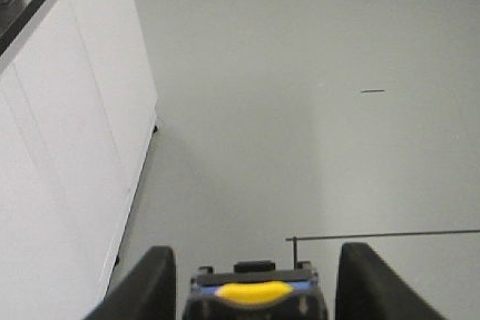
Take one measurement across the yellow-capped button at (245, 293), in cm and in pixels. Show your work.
Actual size ≈ 1.5 cm
Edge pixels: (217, 295), (291, 291)
Size in pixels = √((291 - 217)² + (295 - 291)²) = 74 px
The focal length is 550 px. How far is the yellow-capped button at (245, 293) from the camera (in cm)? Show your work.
Distance from the camera = focal length × actual size / size in pixels = 550 × 1.5 / 74 = 11.1 cm
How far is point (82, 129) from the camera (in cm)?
128.3
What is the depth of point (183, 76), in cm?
231.0
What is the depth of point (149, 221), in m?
1.632
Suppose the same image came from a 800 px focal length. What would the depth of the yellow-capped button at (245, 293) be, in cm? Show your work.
Distance from the camera = focal length × actual size / size in pixels = 800 × 1.5 / 74 = 16.2 cm
